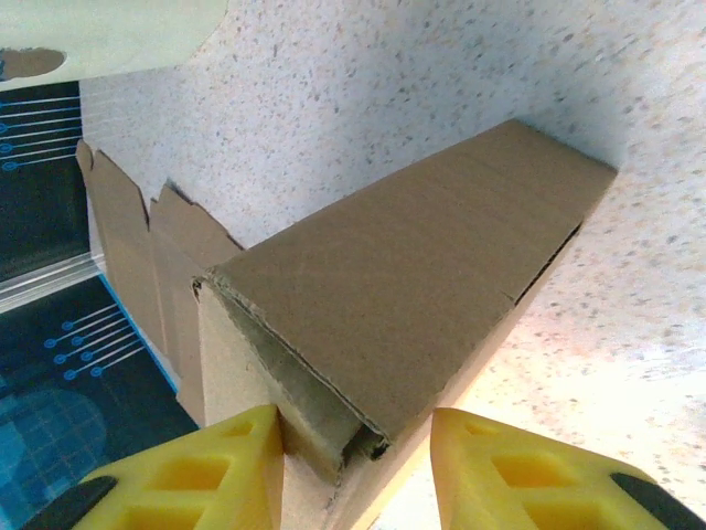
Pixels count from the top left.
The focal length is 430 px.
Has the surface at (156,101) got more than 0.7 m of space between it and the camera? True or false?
False
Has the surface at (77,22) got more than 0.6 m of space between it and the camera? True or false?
False
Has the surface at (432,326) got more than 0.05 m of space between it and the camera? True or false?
True
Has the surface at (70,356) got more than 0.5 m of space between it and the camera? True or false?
True
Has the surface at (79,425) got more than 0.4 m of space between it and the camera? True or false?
True
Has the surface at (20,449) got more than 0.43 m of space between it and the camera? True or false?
True
